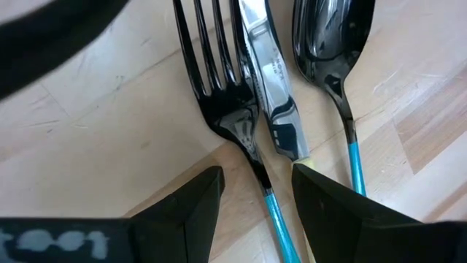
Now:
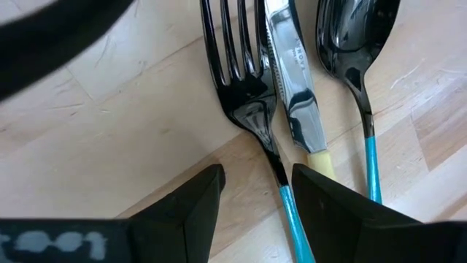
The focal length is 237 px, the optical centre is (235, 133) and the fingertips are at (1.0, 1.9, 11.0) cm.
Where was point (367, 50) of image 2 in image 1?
[344, 57]
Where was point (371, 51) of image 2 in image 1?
[348, 58]
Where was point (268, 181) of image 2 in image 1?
[253, 191]
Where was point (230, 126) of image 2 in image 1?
[212, 139]
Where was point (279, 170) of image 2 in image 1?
[264, 179]
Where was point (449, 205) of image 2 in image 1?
[436, 207]
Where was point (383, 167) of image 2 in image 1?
[368, 172]
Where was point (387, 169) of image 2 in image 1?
[372, 173]
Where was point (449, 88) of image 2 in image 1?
[428, 91]
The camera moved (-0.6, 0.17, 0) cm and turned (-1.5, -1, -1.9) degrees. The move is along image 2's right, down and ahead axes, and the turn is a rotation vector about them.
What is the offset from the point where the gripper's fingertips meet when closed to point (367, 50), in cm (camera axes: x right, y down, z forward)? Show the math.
In image 1: (344, 57)
Lens distortion: small
Without the rotation = (344, 57) rotated by (1.5, 1, 1.9) degrees = (353, 53)
Shift in x = 353 − 367 = -14 px
Pixels from centre = 353 − 235 = 118 px
Depth = (focal length × move right − pixels from centre × move ahead) ÷ shift = (237 × (-0.6) − 118 × 0) ÷ (-14) = (-142.2 − 0) ÷ (-14) = -142.2 ÷ (-14) = 10.2 cm
Right of the camera = (x − centre x) × depth ÷ focal length = (367 − 235) × 10.2 ÷ 237 = 5.7 cm
Down from the camera = (y − centre y) × depth ÷ focal length = (50 − 133) × 10.2 ÷ 237 = -3.6 cm
From the fingertips = (right, down, depth) − fingertips = (5.7, -3.6, 10.2) − (1.0, 1.9, 11.0) = (4.7, -5.5, -0.8) cm
Is that point where the fingertips would close? no
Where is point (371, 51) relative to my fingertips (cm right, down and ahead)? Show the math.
In image 1: (348, 58)
Lens distortion: small, but the point shifts too little to triangulate reliably
Depth by eye ≈ 9.9 cm
Right of the camera = (x − centre x) × depth ÷ focal length = (371 − 235) × 9.9 ÷ 237 = 5.7 cm
Down from the camera = (y − centre y) × depth ÷ focal length = (51 − 133) × 9.9 ÷ 237 = -3.4 cm
From the fingertips = (right, down, depth) − fingertips = (5.7, -3.4, 9.9) − (1.0, 1.9, 11.0) = (4.7, -5.3, -1.1) cm
Is that point where the fingertips would close? no
